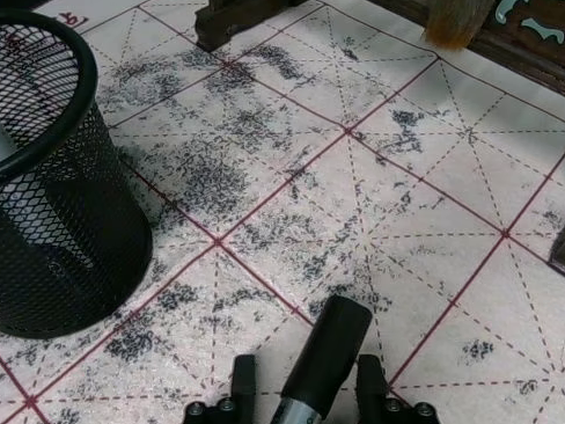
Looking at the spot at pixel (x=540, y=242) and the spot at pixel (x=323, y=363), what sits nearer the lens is the spot at pixel (x=323, y=363).
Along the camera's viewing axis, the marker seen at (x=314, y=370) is 16 cm out.
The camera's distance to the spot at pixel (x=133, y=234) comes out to 19 cm.
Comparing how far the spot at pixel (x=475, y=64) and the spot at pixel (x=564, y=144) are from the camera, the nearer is the spot at pixel (x=564, y=144).
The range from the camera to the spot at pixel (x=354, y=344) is 17 cm.
